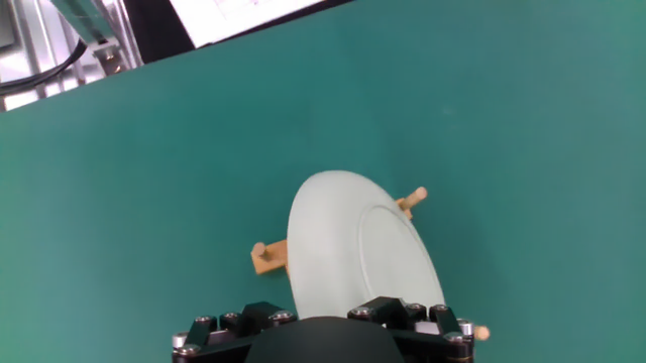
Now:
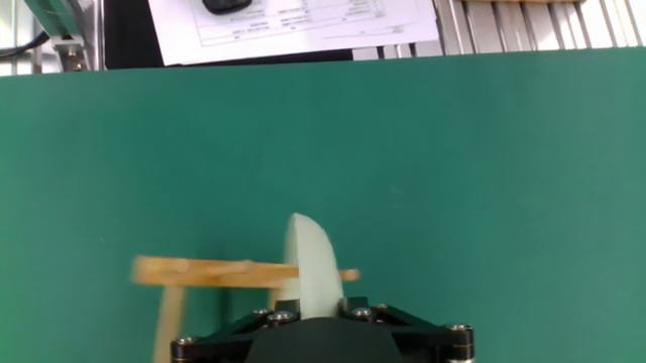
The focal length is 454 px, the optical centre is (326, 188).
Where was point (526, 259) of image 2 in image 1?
[600, 146]
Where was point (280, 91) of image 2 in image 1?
[310, 43]
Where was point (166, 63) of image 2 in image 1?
[196, 45]
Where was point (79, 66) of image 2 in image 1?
[119, 68]
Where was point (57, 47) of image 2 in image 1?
[95, 54]
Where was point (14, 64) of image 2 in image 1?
[60, 82]
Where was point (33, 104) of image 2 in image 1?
[88, 113]
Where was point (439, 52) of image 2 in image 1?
out of view
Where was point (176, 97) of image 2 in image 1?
[215, 74]
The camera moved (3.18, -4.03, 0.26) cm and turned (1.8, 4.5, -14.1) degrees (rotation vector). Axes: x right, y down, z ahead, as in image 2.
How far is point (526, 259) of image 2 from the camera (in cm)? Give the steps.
In image 1: (600, 146)
Lens distortion: small
Corrected for the turn = (600, 146) rotated by (-1.8, -4.5, 14.1) degrees = (554, 222)
Disparity in y = 222 − 259 = -37 px
Pixels from centre = 222 − 188 = 34 px
Depth = (focal length × move down − pixels from centre × move ahead) ÷ disparity = (454 × (-4.03) − 34 × 0.26) ÷ (-37) = (-1829.62 − 8.84) ÷ (-37) = -1838.46 ÷ (-37) = 49.7 cm
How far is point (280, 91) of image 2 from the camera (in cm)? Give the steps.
In image 1: (310, 43)
Lens distortion: small
Corrected for the turn = (310, 43) rotated by (-1.8, -4.5, 14.1) degrees = (309, 54)
Disparity in y = 54 − 91 = -37 px
Pixels from centre = 54 − 188 = -134 px
Depth = (focal length × move down − pixels from centre × move ahead) ÷ disparity = (454 × (-4.03) − (-134) × 0.26) ÷ (-37) = (-1829.62 − (-34.84)) ÷ (-37) = -1794.78 ÷ (-37) = 48.5 cm
